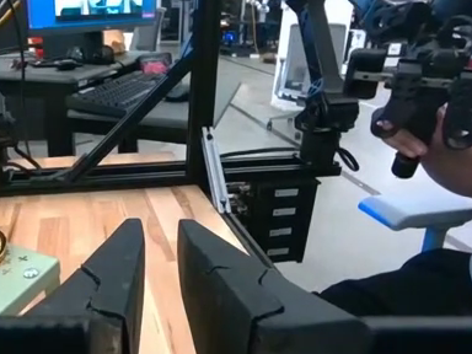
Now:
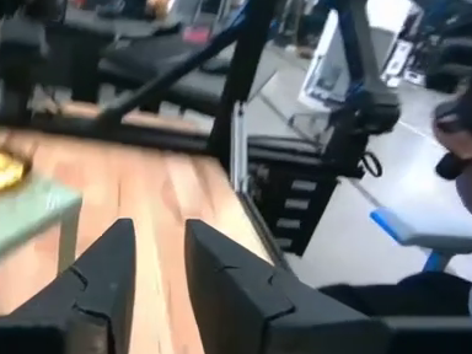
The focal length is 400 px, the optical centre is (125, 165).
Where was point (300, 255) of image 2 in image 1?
[299, 260]
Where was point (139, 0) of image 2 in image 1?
[95, 46]
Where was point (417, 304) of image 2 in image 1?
[422, 286]
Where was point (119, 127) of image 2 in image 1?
[98, 172]
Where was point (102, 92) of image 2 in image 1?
[76, 140]
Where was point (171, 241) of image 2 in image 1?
[165, 282]
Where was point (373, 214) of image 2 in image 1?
[361, 205]
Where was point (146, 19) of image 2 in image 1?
[106, 62]
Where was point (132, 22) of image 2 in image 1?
[92, 68]
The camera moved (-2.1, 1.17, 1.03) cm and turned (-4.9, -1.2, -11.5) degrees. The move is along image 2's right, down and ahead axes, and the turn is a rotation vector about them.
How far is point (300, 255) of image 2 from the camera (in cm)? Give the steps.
Same point in image 1: (299, 260)
Lens distortion: small
With the camera's turn undone = (299, 260) rotated by (4.9, 1.2, 11.5) degrees = (287, 258)
Parallax in x = 287 - 300 = -13 px
Pixels from centre = 287 - 125 = 162 px
Depth = (focal length · move right - pixels from centre · move ahead) / parallax = (400 · (-2.1) - 162 · 1.03) / (-13) = (-840 - 166.86) / (-13) = -1006.86 / (-13) = 77.5 cm
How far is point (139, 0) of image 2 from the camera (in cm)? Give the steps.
Same point in image 1: (95, 46)
Lens distortion: small
With the camera's turn undone = (95, 46) rotated by (4.9, 1.2, 11.5) degrees = (131, 5)
Parallax in x = 131 - 139 = -8 px, too small to triangulate
Estimated depth ≈ 108.9 cm
